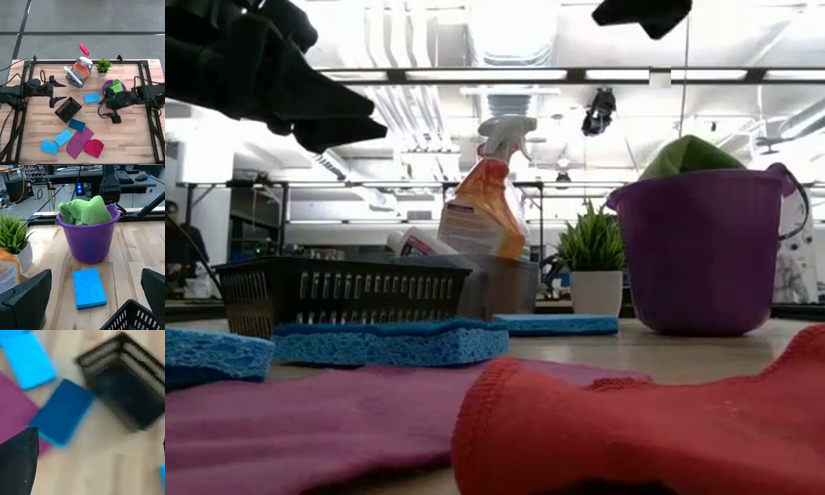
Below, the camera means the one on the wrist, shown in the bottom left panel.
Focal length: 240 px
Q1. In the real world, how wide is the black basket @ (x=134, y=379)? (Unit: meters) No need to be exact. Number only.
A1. 0.11

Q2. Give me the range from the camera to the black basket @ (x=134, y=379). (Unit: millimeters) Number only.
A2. 420

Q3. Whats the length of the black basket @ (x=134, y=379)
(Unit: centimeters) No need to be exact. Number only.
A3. 15

